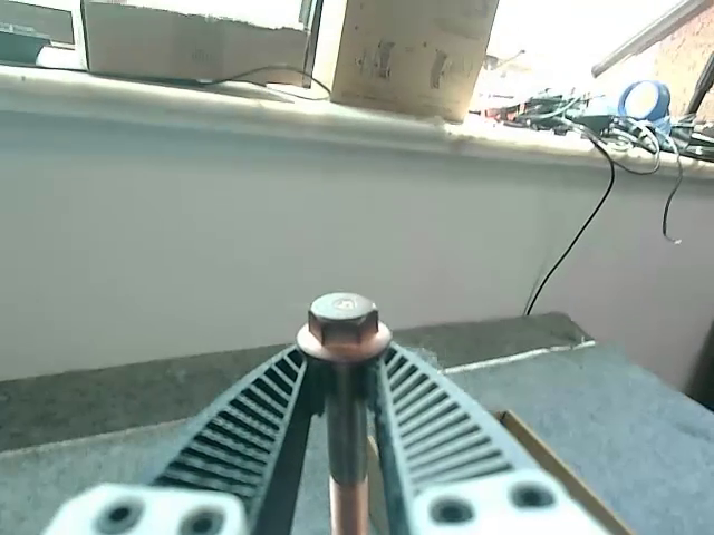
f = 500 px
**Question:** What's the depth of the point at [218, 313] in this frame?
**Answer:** 53 centimetres

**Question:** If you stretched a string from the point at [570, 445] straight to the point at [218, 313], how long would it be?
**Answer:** 39 centimetres

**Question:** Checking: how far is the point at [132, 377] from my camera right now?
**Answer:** 50 centimetres

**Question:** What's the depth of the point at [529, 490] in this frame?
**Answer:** 7 centimetres

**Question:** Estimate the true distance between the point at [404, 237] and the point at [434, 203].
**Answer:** 6 centimetres

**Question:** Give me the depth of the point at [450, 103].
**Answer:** 59 centimetres

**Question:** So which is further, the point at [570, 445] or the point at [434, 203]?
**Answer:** the point at [434, 203]

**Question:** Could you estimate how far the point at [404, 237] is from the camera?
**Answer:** 62 centimetres

